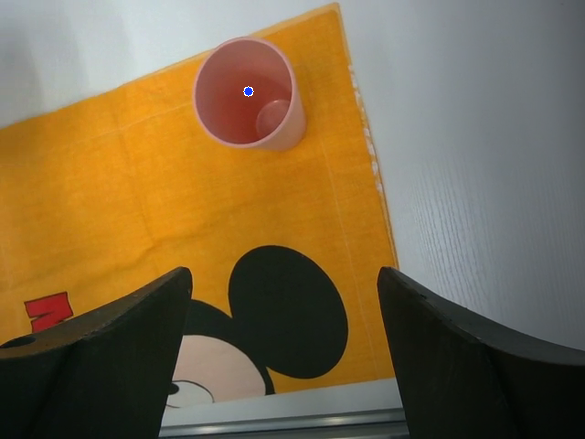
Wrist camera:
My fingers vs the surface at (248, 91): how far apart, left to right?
4 cm to the left
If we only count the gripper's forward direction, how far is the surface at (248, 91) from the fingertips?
26 cm
